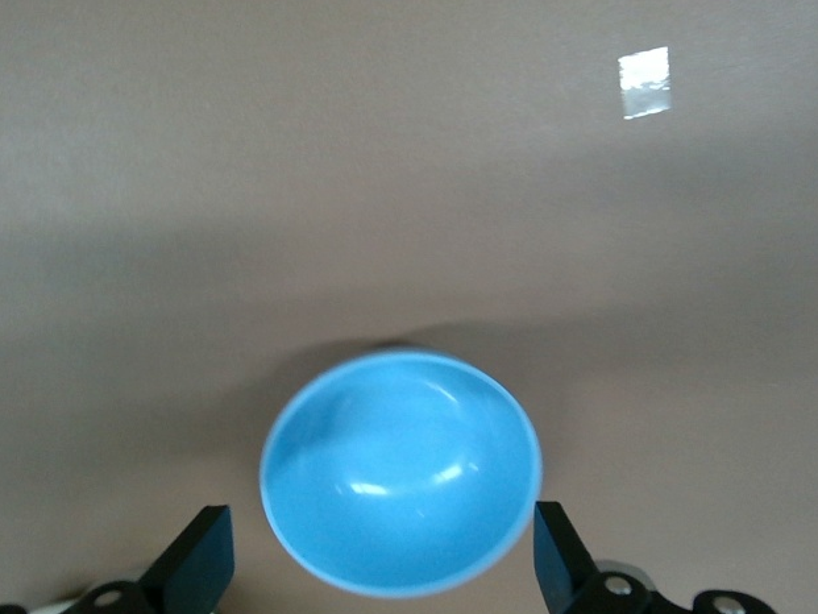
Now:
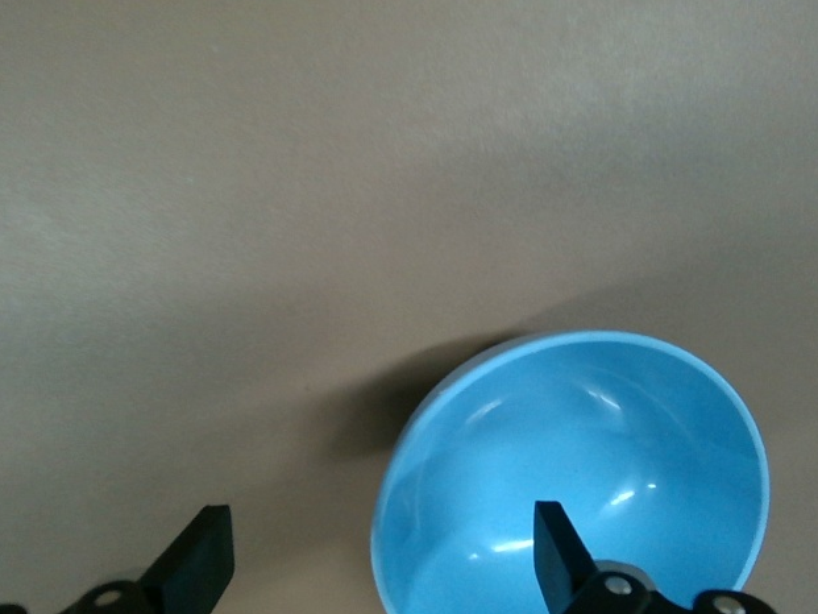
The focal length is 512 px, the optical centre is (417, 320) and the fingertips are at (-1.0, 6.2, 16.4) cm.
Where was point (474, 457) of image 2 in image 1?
[350, 418]
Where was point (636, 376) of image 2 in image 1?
[476, 392]
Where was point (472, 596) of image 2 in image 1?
[329, 514]
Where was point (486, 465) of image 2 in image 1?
[359, 426]
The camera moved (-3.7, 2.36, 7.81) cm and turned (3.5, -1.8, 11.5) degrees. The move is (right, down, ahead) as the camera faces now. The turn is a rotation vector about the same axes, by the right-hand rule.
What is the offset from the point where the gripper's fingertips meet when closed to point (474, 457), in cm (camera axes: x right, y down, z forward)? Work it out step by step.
Match in image 1: (350, 418)
Lens distortion: small
With the camera's turn undone = (350, 418) rotated by (-3.5, 1.8, -11.5) degrees = (390, 460)
Disparity in x = 390 - 474 = -84 px
Pixels from centre = 390 - 417 = -27 px
Depth = (focal length · move right - pixels from centre · move ahead) / disparity = (512 · (-3.7) - (-27) · 7.81) / (-84) = (-1894.4 - (-210.87)) / (-84) = -1683.53 / (-84) = 20.0 cm
Right of the camera = (x - centre x) · depth / focal length = (474 - 417) · 20.0 / 512 = 2.2 cm
Down from the camera = (y - centre y) · depth / focal length = (457 - 320) · 20.0 / 512 = 5.4 cm
From the fingertips = (right, down, depth) - fingertips = (2.2, 5.4, 20.0) - (-1.0, 6.2, 16.4) = (3.2, -0.8, 3.6) cm
Between the fingers? no
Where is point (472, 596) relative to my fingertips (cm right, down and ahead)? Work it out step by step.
Match in image 1: (329, 514)
Lens distortion: small
With the camera's turn undone = (329, 514) rotated by (-3.5, 1.8, -11.5) degrees = (388, 562)
Disparity in x = 388 - 472 = -84 px
Pixels from centre = 388 - 417 = -29 px
Depth = (focal length · move right - pixels from centre · move ahead) / disparity = (512 · (-3.7) - (-29) · 7.81) / (-84) = (-1894.4 - (-226.49)) / (-84) = -1667.91 / (-84) = 19.9 cm
Right of the camera = (x - centre x) · depth / focal length = (472 - 417) · 19.9 / 512 = 2.1 cm
Down from the camera = (y - centre y) · depth / focal length = (596 - 320) · 19.9 / 512 = 10.7 cm
From the fingertips = (right, down, depth) - fingertips = (2.1, 10.7, 19.9) - (-1.0, 6.2, 16.4) = (3.1, 4.5, 3.5) cm
Between the fingers? no
